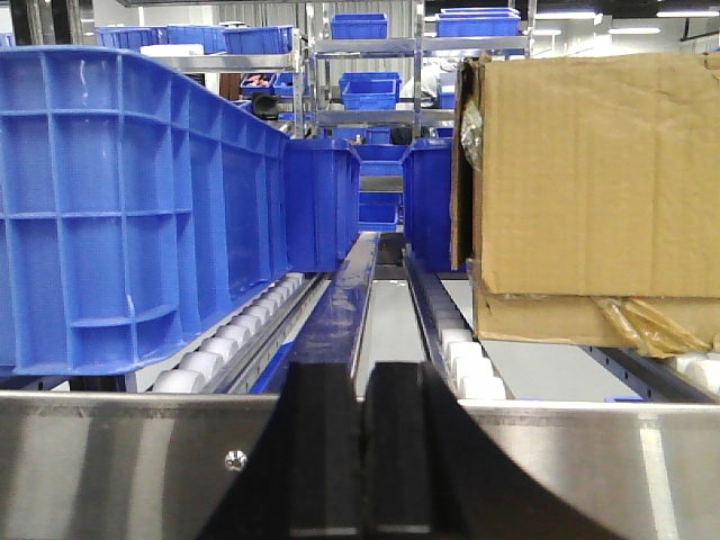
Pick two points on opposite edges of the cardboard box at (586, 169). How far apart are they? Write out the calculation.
True span ≈ 18.7 cm
Edges: (586, 57), (586, 344)
Span in pixels = 344 - 57 = 287 px
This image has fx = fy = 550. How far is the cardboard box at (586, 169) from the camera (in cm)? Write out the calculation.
Distance = focal length × true span / span in pixels = 550 × 18.7 / 287 = 35.8 cm
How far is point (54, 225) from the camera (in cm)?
27.3
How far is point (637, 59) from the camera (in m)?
0.353
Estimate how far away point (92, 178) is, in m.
0.272
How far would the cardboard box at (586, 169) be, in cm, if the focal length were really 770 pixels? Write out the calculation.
Distance = focal length × true span / span in pixels = 770 × 18.7 / 287 = 50.2 cm
